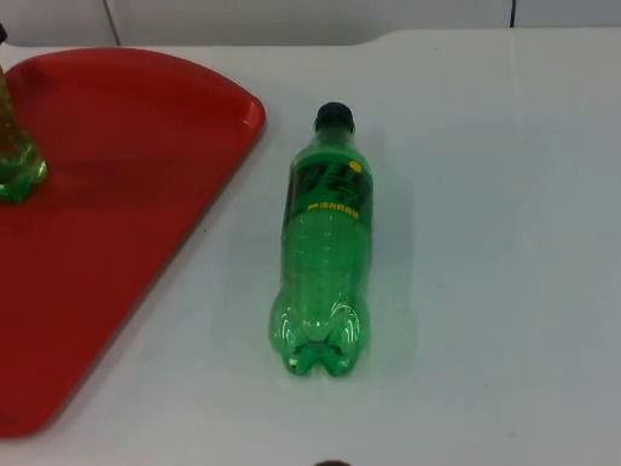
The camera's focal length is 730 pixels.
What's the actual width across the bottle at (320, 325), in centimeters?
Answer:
5.8
